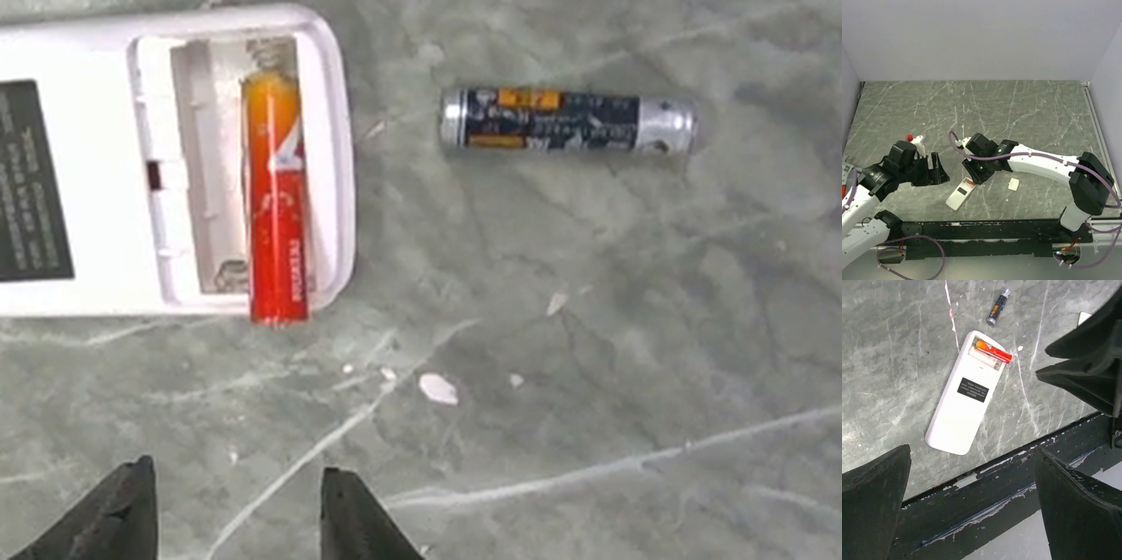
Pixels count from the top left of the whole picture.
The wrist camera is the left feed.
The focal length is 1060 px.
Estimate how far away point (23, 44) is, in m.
0.182
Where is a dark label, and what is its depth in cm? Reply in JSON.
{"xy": [11, 181], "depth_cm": 19.1}
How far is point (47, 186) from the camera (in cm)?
19.0
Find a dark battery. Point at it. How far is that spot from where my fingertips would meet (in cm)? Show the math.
Where the fingertips would meet: at (233, 488), depth ≈ 14.9 cm
Dark battery: at (567, 120), depth ≈ 17.7 cm
Forward = object depth − fingertip depth = 17.7 − 14.9 = 2.8 cm
Right of the fingertips ≈ 5.5 cm
Down from the fingertips ≈ -5.8 cm
Straight-line distance = √(forward² + right² + down²) = √(2.8² + 5.5² + (-5.8)²) = 8.5 cm
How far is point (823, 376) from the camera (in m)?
0.195
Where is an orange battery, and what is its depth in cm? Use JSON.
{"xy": [270, 203], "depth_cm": 18.0}
